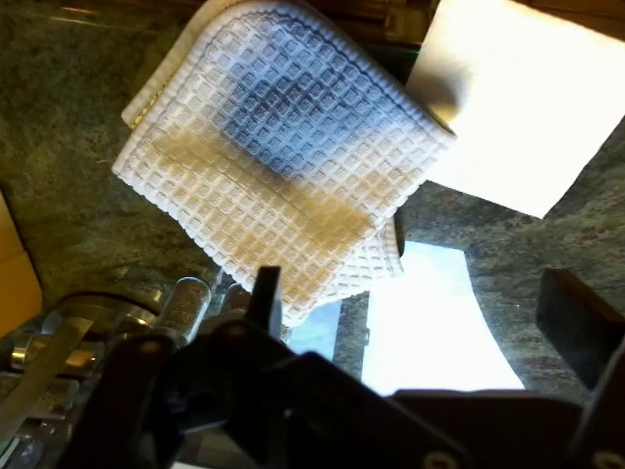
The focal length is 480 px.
The picture puts pixel (416, 170) at a depth of 15 inches.
The picture puts pixel (494, 236) at a depth of 17 inches.
The picture puts pixel (468, 362) at a depth of 22 inches.
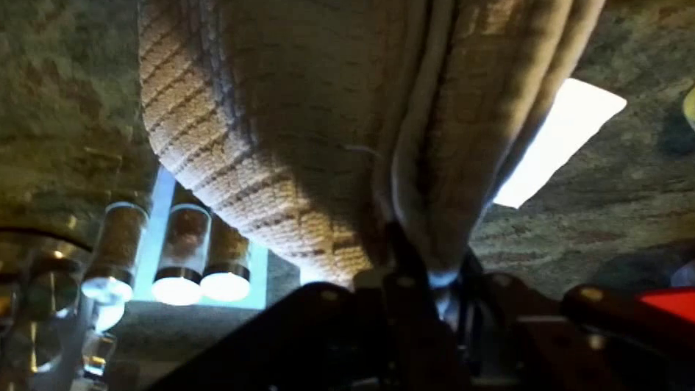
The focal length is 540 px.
The picture puts pixel (596, 79) at a depth of 18 inches.
The picture puts pixel (362, 212) at a depth of 6 inches.
The picture puts pixel (371, 183) at a depth of 6 inches.
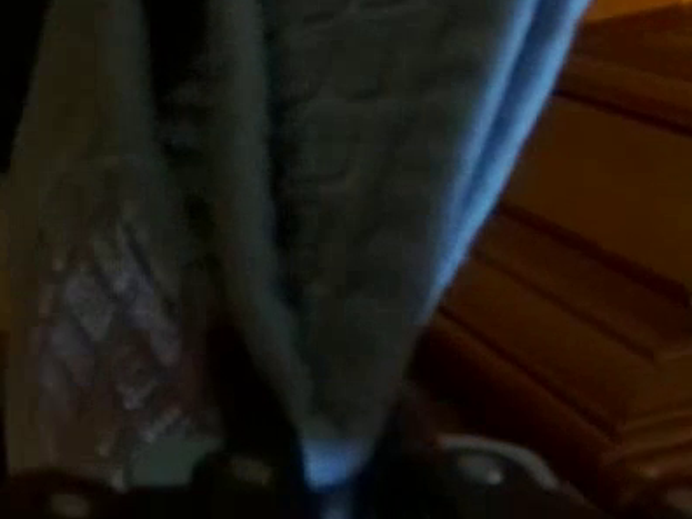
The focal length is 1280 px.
The picture puts pixel (565, 126) at a depth of 32 inches.
The picture puts pixel (684, 107) at a depth of 33 inches.
The picture puts pixel (636, 387) at a depth of 19 inches.
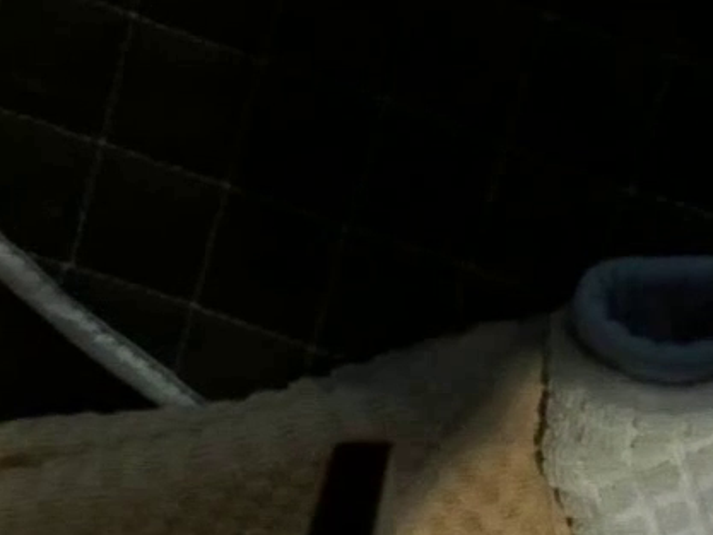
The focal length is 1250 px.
The picture puts pixel (571, 364) at a depth of 13 inches.
The picture puts pixel (592, 467) at a depth of 13 inches.
The picture puts pixel (498, 414) at a depth of 13 inches.
